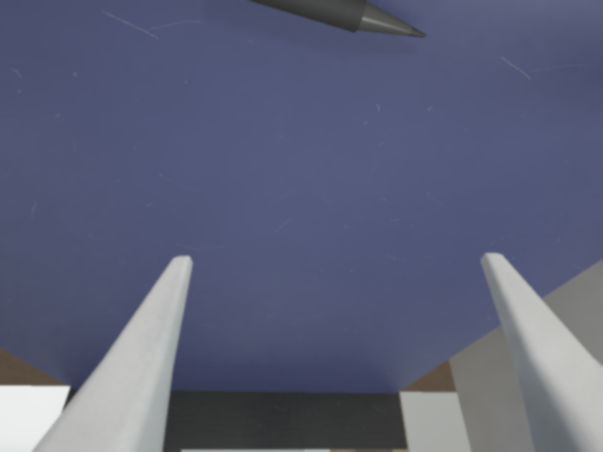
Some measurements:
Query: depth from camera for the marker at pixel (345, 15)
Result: Around 20.0 cm
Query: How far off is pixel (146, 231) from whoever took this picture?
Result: Around 39.8 cm
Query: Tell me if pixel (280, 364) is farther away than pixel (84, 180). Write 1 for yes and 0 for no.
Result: 1
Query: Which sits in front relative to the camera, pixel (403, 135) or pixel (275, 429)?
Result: Pixel (403, 135)
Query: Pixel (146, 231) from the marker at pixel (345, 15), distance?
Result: Around 30.5 cm
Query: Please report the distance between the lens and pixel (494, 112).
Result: Around 27.6 cm
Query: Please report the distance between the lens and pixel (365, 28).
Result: Around 20.9 cm
